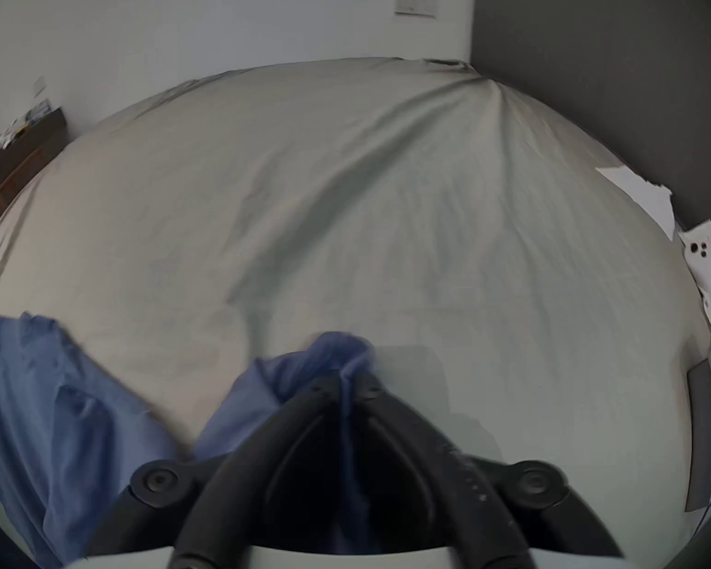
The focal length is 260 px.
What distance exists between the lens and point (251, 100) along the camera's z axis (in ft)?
1.37

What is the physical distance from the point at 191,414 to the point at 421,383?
11.9 centimetres

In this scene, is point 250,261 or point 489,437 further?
point 250,261

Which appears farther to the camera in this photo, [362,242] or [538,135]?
[538,135]

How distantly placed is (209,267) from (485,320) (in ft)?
0.59

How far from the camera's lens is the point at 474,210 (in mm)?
193

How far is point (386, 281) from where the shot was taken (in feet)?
0.51

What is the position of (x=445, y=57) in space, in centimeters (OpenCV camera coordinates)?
(39.6, -96.5, 78.9)

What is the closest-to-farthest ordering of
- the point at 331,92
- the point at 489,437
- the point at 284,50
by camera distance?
the point at 489,437 → the point at 331,92 → the point at 284,50

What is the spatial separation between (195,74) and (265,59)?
339 millimetres

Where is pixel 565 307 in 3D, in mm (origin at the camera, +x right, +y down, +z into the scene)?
(141, 19, 138)

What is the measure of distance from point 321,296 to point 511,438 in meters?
0.13

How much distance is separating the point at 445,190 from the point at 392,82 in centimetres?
45.6

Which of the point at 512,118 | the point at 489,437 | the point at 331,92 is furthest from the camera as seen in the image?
the point at 331,92

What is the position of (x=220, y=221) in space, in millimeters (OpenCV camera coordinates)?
(-112, -50, 192)

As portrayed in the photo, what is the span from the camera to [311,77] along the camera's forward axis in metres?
0.54

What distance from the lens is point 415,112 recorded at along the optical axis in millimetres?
327

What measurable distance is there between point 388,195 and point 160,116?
69.7 centimetres

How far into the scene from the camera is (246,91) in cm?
48.2

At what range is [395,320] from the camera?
0.466ft

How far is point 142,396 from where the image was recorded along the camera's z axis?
0.364 feet

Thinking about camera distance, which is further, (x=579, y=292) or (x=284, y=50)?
(x=284, y=50)

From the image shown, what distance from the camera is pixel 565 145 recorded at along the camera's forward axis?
0.30 metres
